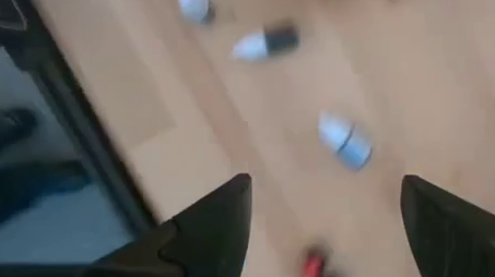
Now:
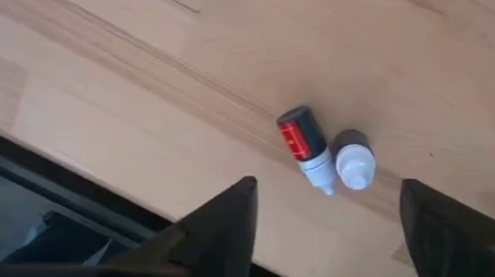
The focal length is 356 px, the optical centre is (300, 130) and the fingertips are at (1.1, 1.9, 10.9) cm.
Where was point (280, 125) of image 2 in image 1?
[307, 253]
